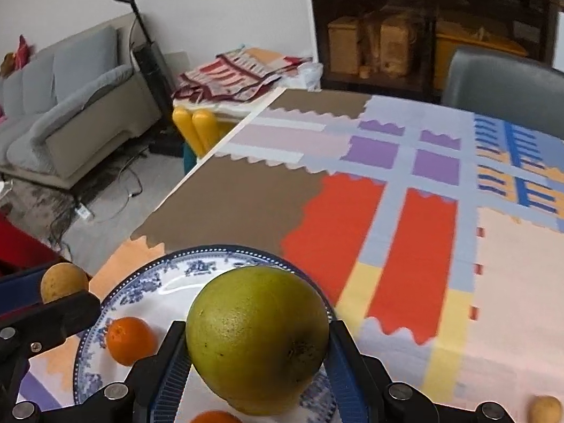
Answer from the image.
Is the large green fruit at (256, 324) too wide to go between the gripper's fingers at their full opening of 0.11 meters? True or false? False.
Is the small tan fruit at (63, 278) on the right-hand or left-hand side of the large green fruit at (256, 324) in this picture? left
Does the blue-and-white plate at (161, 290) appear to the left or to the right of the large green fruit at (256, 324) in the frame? left
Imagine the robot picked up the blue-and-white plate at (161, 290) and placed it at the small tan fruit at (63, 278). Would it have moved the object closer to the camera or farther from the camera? closer
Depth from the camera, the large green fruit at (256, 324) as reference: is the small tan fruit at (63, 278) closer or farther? farther
